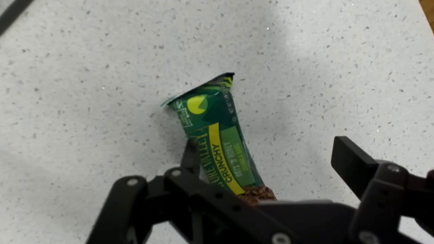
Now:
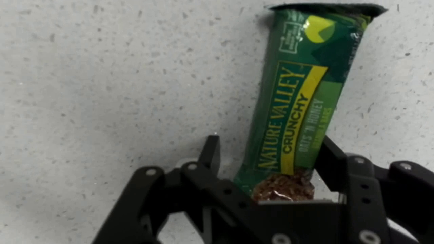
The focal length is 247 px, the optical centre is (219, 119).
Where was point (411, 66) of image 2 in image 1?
[294, 103]
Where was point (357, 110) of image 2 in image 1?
[265, 140]
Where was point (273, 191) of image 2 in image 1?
hidden
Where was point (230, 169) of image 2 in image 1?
hidden
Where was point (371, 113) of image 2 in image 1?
[277, 140]
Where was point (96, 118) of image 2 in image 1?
[74, 181]
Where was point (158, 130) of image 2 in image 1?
hidden
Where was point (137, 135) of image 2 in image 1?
[106, 188]
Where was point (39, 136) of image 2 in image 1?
[38, 201]
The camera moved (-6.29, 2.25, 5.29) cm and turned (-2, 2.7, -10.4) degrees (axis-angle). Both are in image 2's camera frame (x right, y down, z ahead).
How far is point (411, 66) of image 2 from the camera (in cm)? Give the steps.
Same point in image 1: (294, 103)
Lens distortion: small
Without the rotation = (294, 103) rotated by (2, -2.7, 10.4) degrees = (284, 107)
Disparity in x = 284 − 411 = -127 px
Pixels from centre = 284 − 219 = 65 px
Depth = (focal length × move right − pixels from centre × move ahead) ÷ disparity = (247 × (-6.29) − 65 × 5.29) ÷ (-127) = (-1553.63 − 343.85) ÷ (-127) = -1897.48 ÷ (-127) = 14.9 cm
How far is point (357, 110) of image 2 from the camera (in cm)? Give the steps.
Same point in image 1: (265, 140)
Lens distortion: small
Without the rotation = (265, 140) rotated by (2, -2.7, 10.4) degrees = (249, 138)
Disparity in x = 249 − 357 = -108 px
Pixels from centre = 249 − 219 = 30 px
Depth = (focal length × move right − pixels from centre × move ahead) ÷ disparity = (247 × (-6.29) − 30 × 5.29) ÷ (-108) = (-1553.63 − 158.7) ÷ (-108) = -1712.33 ÷ (-108) = 15.9 cm
